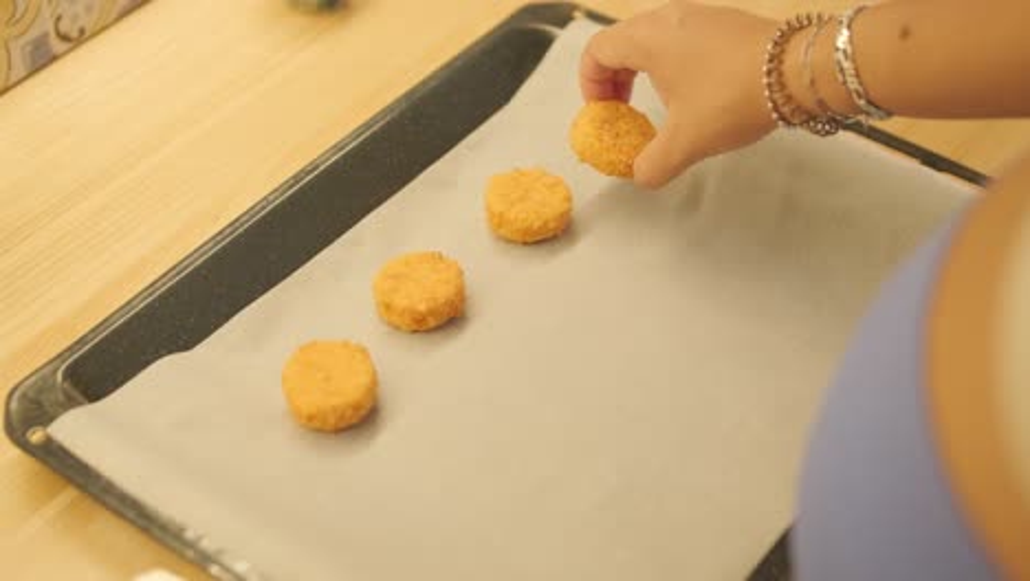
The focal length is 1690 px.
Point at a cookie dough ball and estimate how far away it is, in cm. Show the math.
Pixel: (329, 384)
Endpoints: (282, 392), (377, 379)
Span in pixels = √((377 − 282)² + (392 − 379)²) = 96 px
Actual span ≈ 5.0 cm
Depth = focal length × actual span / span in pixels = 1690 × 5.0 / 96 = 88.0 cm
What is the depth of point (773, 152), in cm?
100.5
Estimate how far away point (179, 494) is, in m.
0.851
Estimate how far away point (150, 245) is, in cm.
98.6
